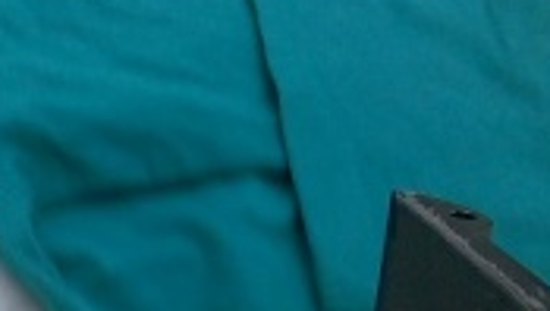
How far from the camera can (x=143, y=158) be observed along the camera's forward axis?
22.0 centimetres

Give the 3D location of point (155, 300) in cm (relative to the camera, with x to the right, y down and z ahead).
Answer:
(-3.4, 4.1, 18.9)

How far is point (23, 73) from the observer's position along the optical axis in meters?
0.23

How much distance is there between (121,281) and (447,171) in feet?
0.48

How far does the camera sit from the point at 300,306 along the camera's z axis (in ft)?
0.66

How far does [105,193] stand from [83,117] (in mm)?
30

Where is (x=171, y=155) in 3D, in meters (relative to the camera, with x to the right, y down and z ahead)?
(-0.035, 0.000, 0.225)

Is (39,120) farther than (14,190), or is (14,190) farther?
(39,120)

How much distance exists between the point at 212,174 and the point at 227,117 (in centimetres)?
3.0

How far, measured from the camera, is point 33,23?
25.6 cm

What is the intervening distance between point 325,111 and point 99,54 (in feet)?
0.29

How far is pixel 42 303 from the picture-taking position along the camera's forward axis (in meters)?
0.17

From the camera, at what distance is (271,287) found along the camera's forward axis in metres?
0.20

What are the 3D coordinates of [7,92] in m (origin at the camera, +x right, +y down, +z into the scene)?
(-0.090, -0.022, 0.223)

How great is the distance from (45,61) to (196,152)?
6.7cm

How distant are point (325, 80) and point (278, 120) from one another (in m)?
0.04

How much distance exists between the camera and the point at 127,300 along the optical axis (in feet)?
0.60

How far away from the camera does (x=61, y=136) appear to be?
21.2 centimetres

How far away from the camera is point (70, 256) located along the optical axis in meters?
0.19
